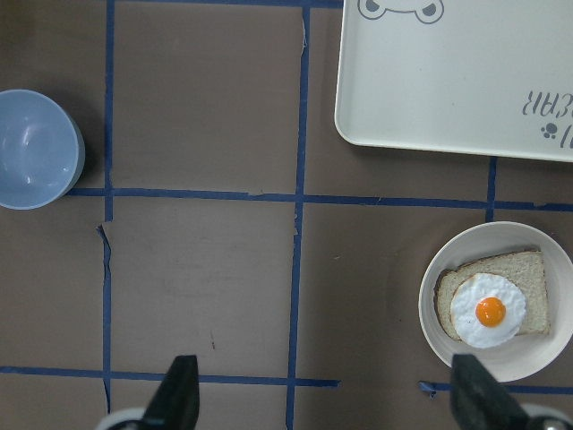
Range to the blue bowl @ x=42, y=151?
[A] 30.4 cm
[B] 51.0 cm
B
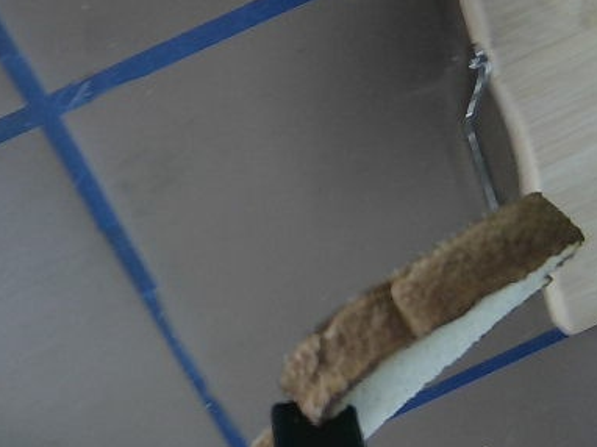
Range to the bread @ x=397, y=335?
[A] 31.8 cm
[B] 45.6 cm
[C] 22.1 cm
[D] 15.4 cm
D
